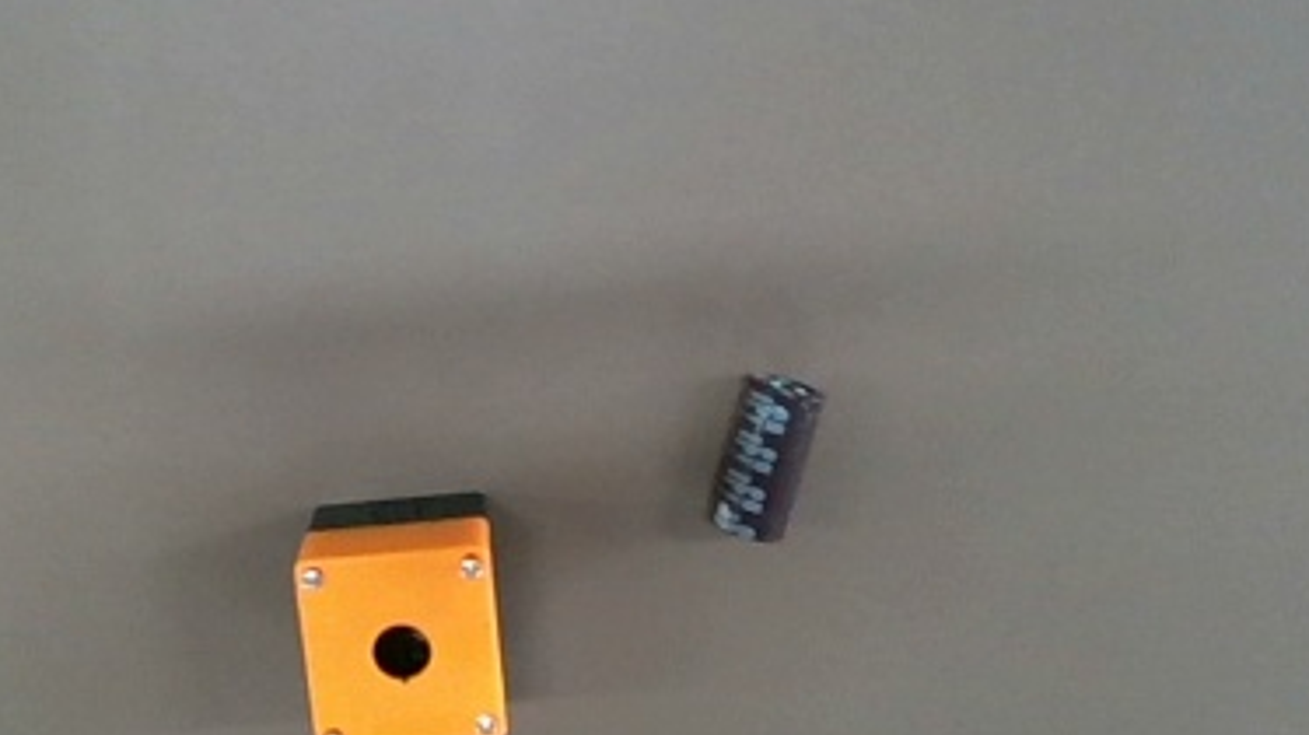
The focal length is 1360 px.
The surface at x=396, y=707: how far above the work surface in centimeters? 6.2
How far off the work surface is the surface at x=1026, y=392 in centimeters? 0.0
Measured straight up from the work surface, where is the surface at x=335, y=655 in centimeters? 6.2
